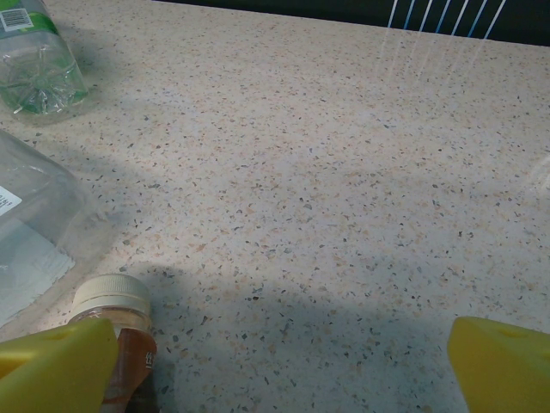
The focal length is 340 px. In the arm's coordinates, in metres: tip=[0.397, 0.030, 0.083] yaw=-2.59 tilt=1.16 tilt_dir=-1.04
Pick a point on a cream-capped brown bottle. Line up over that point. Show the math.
Cream-capped brown bottle: pixel (113, 301)
Spot straight below the gripper: (272, 392)
Gap right in the image ≈ -0.069 m
Gap up in the image ≈ 0.029 m
Image right, in the arm's axes = (cos(yaw), sin(yaw)) = (cos(-2.59), sin(-2.59)) = (-0.852, -0.524)
Image up, in the arm's axes = (-sin(yaw), cos(yaw)) = (0.524, -0.852)
Move = gap right · image right + gap up · image up = -0.069 · (-0.852, -0.524) + 0.029 · (0.524, -0.852) = (0.074, 0.011) m
New position = tip + move = (0.397, 0.030) + (0.074, 0.011) = (0.471, 0.041) m
Length of the move = √(0.074² + 0.011²) = 0.075 m
Lined up to begin with (within 0.02 m)? 0.075 ≥ 0.02, so no
